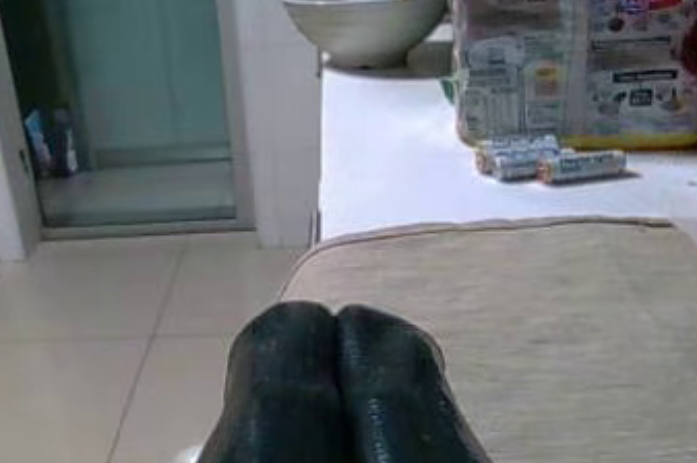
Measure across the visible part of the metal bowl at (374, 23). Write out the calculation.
Real size ≈ 12.6 cm
Opposite edges: (294, 23), (437, 23)
Size in pixels = 437 − 294 = 143 px
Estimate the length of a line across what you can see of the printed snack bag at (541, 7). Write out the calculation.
Real size ≈ 13.2 cm
Opposite edges: (453, 7), (695, 7)
Size in pixels = 695 − 453 = 242 px
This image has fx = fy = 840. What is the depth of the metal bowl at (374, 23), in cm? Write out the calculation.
Distance = focal length × real size ÷ size in pixels = 840 × 12.6 ÷ 143 = 74.0 cm
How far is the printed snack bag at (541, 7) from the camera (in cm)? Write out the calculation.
Distance = focal length × real size ÷ size in pixels = 840 × 13.2 ÷ 242 = 45.8 cm
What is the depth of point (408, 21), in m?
0.695
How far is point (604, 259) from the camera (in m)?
0.366
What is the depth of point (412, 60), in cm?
76.1
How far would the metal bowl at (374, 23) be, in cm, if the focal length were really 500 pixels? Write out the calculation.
Distance = focal length × real size ÷ size in pixels = 500 × 12.6 ÷ 143 = 44.1 cm
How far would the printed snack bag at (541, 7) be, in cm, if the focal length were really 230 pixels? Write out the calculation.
Distance = focal length × real size ÷ size in pixels = 230 × 13.2 ÷ 242 = 12.5 cm
